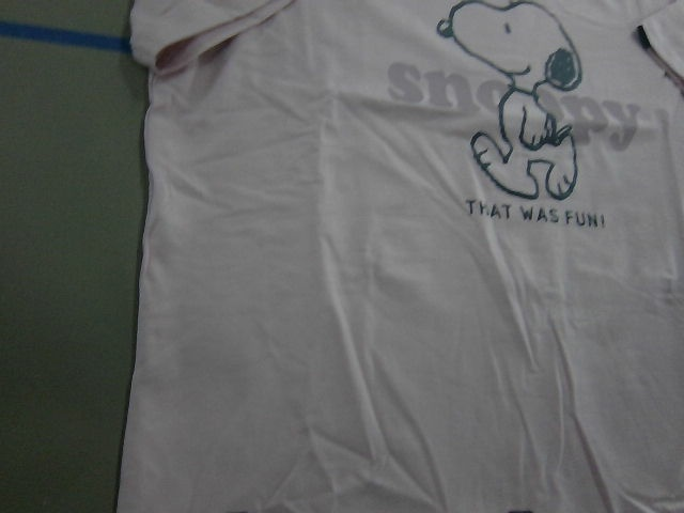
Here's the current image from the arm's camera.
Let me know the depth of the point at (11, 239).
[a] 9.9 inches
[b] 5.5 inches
[a]
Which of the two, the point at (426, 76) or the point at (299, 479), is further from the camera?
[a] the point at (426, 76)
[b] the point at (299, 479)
[a]
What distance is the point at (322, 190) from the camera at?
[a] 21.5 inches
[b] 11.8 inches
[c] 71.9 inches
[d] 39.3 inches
[b]
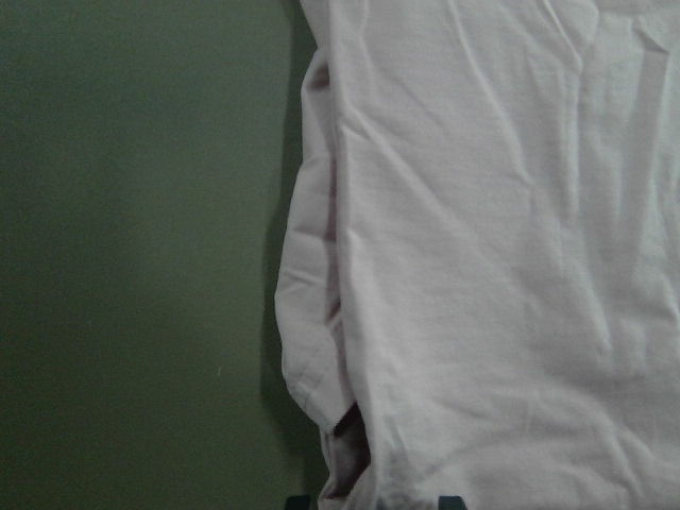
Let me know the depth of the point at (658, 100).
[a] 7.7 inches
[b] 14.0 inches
[a]
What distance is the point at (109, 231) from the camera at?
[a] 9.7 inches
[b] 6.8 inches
[b]
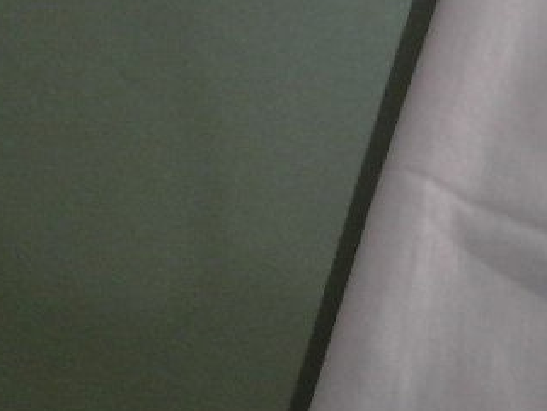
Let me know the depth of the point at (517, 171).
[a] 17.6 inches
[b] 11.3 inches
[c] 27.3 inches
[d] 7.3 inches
[d]
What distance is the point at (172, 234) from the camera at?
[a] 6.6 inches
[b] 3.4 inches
[a]
